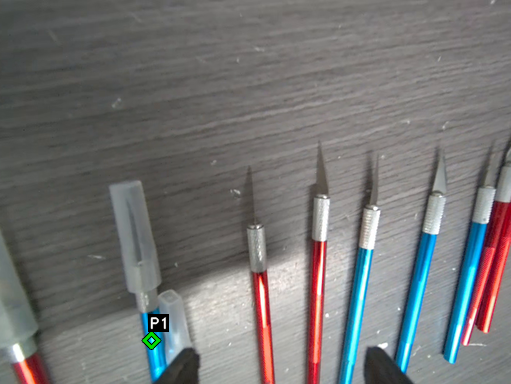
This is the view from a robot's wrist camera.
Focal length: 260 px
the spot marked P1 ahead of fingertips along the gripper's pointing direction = 1.3 cm
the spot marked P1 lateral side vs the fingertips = left
